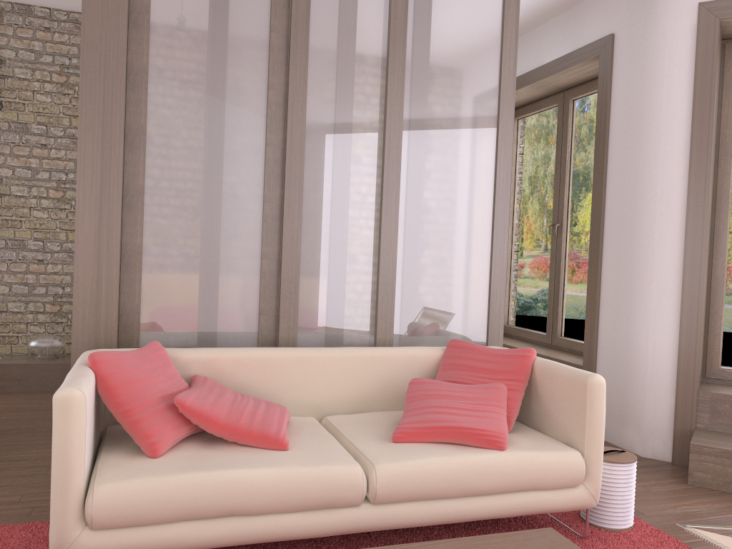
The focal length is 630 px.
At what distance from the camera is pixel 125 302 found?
125 inches

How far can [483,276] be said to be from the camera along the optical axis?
3718 mm

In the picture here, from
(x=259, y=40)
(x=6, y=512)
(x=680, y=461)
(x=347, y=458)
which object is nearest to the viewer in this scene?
(x=347, y=458)

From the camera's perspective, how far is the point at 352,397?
3.22 metres

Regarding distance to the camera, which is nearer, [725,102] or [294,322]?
[294,322]

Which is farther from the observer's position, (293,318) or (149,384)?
(293,318)

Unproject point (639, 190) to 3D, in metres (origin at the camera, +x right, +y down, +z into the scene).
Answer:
(1.82, -0.56, 4.22)

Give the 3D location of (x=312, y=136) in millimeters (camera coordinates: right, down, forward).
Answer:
(-286, -740, 3407)

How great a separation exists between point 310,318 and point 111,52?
5.37ft

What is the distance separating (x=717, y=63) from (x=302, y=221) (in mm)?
2749

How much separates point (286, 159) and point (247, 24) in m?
0.73

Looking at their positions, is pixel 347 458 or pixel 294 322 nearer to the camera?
pixel 347 458

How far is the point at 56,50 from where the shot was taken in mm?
5482

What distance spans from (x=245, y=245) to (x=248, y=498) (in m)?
1.48

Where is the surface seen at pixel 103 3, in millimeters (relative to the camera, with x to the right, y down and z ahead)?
(-1236, -1277, 2984)

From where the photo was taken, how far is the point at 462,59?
3615mm

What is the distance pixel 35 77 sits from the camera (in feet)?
17.8

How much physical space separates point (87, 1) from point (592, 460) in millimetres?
3094

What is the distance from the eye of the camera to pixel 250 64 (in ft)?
10.9

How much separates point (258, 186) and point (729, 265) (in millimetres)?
3103

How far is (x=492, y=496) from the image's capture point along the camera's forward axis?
2.61 meters

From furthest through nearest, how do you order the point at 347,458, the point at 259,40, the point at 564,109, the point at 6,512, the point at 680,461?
the point at 564,109 → the point at 680,461 → the point at 259,40 → the point at 6,512 → the point at 347,458

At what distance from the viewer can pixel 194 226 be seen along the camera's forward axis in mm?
3274
